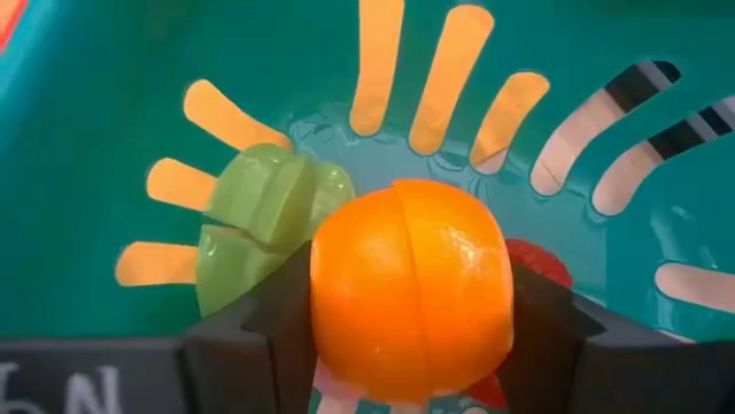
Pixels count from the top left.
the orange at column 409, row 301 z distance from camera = 7.3 centimeters.
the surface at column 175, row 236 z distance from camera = 12.1 centimeters.
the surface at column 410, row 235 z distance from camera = 7.6 centimeters.
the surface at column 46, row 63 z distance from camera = 7.5 centimeters.
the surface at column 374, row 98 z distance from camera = 14.2 centimeters.
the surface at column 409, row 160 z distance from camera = 15.5 centimeters.
